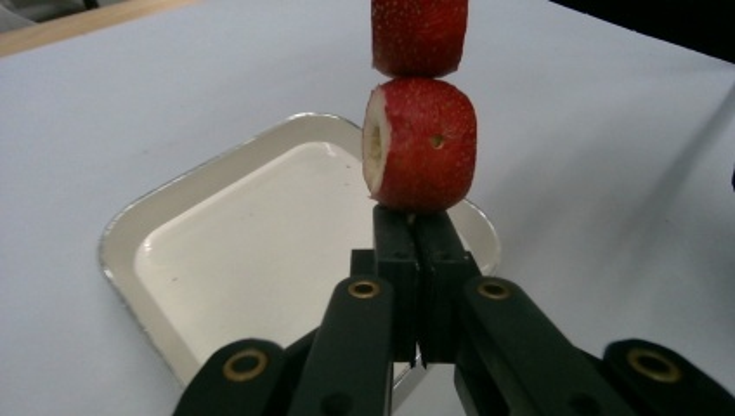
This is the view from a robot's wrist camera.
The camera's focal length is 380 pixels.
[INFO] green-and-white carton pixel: green-and-white carton not found
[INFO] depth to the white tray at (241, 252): 7.5 in
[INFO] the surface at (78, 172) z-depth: 8.8 in
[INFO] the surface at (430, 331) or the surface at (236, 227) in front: the surface at (430, 331)
